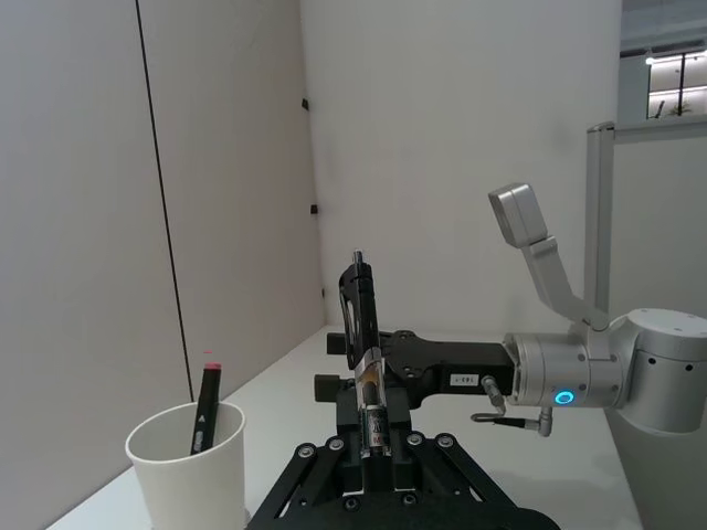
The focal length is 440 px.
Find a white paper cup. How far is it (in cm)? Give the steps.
Pixel: (190, 491)
Endpoints: (134, 467), (243, 465)
Apparent size = √((243 − 134)² + (467 − 465)²) = 109 px
Physical size ≈ 7.9 cm
Distance from the camera = focal length × physical size / apparent size = 440 × 7.9 / 109 = 31.9 cm
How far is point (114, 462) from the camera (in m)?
0.455
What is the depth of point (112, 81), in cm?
45.7
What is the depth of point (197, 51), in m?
0.580
